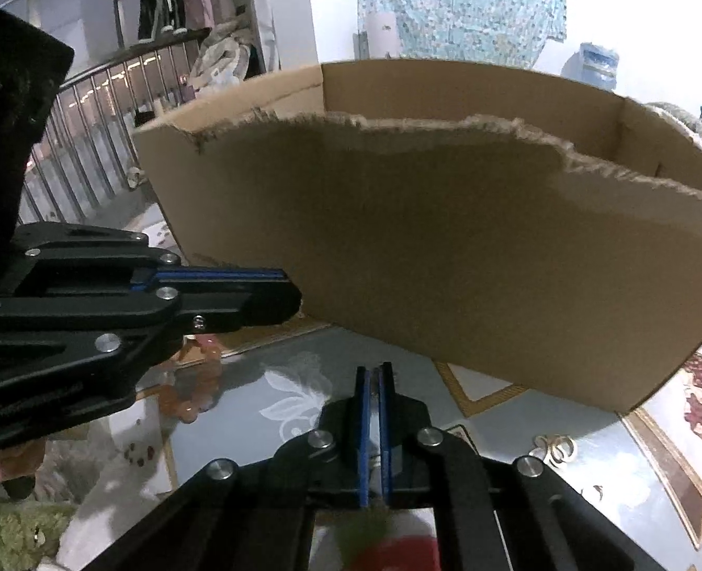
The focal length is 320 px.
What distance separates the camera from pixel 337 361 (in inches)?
6.13

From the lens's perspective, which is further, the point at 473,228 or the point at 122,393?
the point at 473,228

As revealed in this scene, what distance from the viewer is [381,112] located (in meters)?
0.288

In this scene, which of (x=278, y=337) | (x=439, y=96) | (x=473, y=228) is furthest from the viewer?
(x=439, y=96)

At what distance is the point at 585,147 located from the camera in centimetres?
20.6

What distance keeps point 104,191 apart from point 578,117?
2696 mm

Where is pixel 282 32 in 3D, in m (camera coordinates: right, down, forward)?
(-0.426, -1.483, 1.429)

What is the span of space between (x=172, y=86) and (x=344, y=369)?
2.913 meters

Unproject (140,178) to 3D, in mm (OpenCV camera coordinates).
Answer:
(-1558, -799, 1915)

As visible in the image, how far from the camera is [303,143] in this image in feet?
0.321

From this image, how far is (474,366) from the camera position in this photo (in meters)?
0.138

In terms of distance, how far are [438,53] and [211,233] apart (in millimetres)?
2192

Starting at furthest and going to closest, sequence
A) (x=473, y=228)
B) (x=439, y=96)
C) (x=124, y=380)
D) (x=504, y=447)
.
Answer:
(x=439, y=96) > (x=504, y=447) > (x=473, y=228) > (x=124, y=380)

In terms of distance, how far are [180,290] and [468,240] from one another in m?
0.092

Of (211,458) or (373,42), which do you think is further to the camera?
(373,42)

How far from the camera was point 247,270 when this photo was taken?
0.113 m

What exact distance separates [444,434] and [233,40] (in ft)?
7.584

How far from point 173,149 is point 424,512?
0.197 metres

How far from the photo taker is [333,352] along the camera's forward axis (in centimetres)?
16.0

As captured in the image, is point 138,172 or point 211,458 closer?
point 211,458

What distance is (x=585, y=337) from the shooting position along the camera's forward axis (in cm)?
9.3

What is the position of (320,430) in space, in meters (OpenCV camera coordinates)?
(-0.009, 0.041, 0.084)

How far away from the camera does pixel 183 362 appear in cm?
16.4
